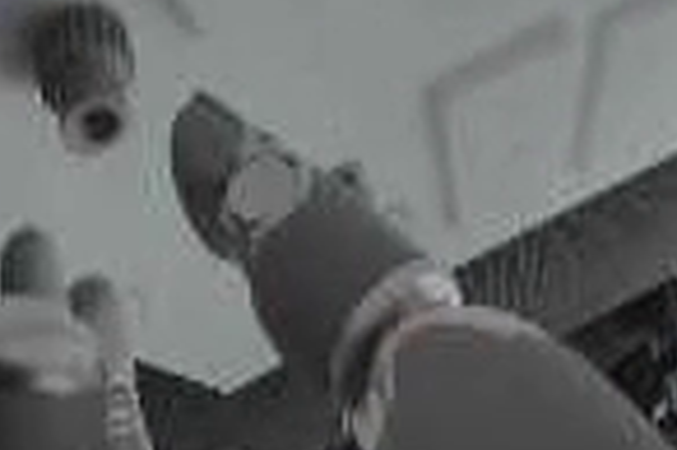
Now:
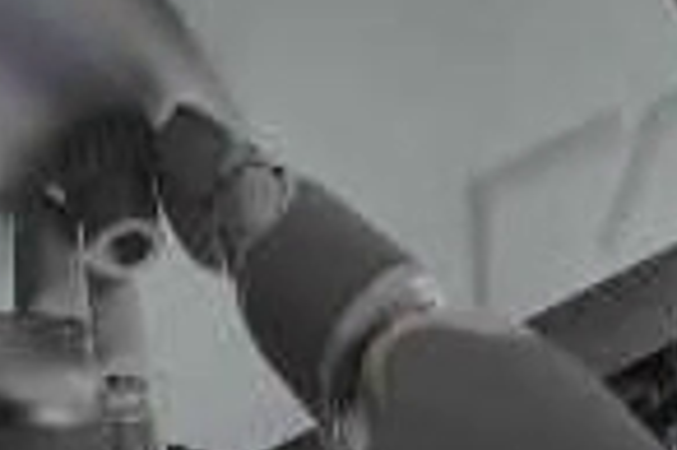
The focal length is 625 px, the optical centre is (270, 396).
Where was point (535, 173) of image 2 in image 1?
[487, 76]
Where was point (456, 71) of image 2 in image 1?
out of view
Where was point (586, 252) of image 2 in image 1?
[556, 168]
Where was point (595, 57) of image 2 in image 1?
out of view
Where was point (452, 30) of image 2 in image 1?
out of view
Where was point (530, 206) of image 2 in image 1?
[486, 111]
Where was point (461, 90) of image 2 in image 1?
out of view
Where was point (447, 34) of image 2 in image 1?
out of view
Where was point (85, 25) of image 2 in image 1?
out of view
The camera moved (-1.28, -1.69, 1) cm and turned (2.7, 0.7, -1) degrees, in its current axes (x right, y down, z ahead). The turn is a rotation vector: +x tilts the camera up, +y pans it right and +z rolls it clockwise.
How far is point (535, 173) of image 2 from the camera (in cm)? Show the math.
In image 1: (487, 76)
Lens distortion: too large to triangulate
Depth ~ 17.4 cm
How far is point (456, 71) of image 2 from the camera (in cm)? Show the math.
In image 1: out of view, so can't triangulate
Depth ~ 12.2 cm
